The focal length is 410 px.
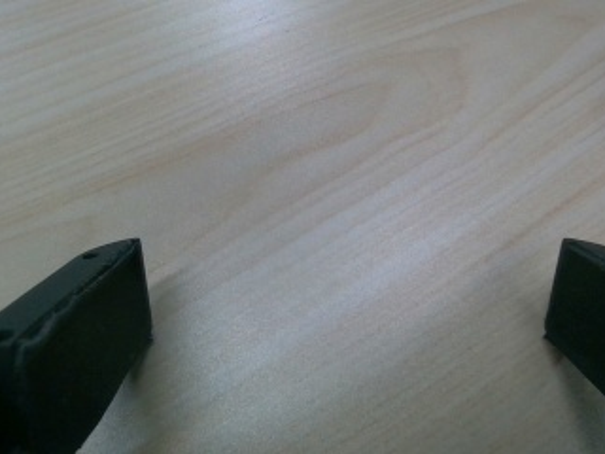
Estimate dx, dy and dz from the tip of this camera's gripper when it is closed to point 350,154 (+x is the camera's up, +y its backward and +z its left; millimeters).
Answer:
(28, -7, -3)

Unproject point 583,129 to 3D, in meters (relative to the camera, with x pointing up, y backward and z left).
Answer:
(0.030, -0.123, -0.085)

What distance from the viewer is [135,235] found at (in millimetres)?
109

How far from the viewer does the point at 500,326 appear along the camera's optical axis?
0.322ft

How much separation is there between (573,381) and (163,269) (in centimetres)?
10.2

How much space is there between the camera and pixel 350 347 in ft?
0.32

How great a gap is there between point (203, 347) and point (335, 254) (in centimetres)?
4.0

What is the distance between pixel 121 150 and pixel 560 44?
0.488 feet

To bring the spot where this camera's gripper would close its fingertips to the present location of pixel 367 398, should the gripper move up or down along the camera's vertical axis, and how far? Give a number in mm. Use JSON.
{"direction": "down", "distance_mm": 32}

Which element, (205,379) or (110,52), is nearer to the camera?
(205,379)

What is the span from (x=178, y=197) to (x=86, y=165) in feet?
0.10

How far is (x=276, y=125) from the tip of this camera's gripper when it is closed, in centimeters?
4.3

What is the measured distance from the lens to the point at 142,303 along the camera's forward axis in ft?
0.27

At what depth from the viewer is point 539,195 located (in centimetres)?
11.3

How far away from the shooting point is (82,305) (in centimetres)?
6.5

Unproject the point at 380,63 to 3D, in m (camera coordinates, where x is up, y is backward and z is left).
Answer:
(0.054, -0.136, -0.026)

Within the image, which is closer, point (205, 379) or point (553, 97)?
point (205, 379)

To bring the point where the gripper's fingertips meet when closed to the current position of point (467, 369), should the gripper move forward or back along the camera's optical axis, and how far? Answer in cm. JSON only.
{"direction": "back", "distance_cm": 1.8}

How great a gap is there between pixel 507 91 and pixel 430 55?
0.091 ft

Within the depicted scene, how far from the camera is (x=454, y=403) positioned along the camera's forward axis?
9.1 centimetres

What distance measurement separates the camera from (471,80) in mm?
132

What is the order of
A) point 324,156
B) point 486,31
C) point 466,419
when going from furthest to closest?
point 486,31
point 324,156
point 466,419

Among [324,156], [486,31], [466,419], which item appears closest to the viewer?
[466,419]

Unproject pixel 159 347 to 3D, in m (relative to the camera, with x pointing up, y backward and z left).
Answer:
(-0.028, -0.097, 0.034)

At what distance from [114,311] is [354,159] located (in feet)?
0.25

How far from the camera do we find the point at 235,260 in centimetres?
10.6

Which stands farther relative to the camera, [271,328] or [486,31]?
[486,31]
